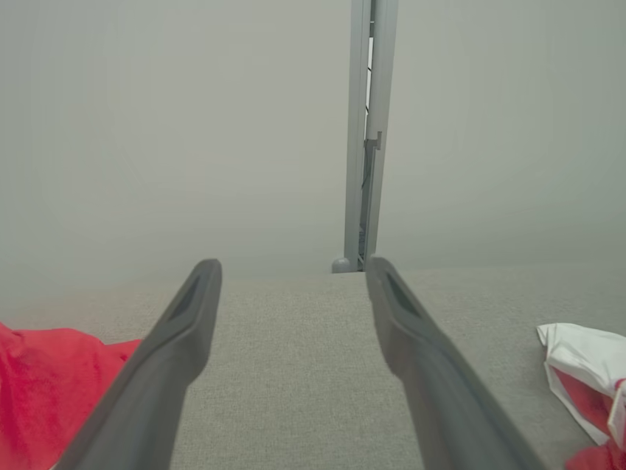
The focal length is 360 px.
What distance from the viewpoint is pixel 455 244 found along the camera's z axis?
0.801 m

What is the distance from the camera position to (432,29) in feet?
2.037

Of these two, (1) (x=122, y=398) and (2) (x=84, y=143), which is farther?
(2) (x=84, y=143)

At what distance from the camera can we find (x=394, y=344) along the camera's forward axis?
0.268ft

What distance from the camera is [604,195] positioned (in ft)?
2.503

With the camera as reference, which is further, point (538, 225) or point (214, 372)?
point (538, 225)

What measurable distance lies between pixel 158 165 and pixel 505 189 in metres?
0.689

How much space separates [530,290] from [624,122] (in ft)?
1.666

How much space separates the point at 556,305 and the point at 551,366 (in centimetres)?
13.1

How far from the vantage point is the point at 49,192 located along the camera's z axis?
2.247 ft

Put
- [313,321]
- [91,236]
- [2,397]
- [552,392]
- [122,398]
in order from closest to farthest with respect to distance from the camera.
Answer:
[122,398], [2,397], [552,392], [313,321], [91,236]

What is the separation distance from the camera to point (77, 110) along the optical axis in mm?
626

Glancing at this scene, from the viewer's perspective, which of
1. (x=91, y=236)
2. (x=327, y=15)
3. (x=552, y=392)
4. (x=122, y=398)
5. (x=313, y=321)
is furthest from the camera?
(x=91, y=236)

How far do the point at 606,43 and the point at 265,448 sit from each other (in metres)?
0.832

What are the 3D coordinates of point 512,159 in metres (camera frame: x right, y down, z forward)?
(0.391, -0.148, 0.723)

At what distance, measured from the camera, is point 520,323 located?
37.7cm

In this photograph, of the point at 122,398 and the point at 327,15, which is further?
the point at 327,15

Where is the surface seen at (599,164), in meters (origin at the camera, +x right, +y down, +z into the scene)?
(0.574, -0.140, 0.735)

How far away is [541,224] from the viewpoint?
786 mm

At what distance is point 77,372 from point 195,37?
1.782 ft

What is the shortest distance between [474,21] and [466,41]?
3.2cm

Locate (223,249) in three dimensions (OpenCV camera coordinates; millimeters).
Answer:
(-189, 31, 760)

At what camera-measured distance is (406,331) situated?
7.8cm
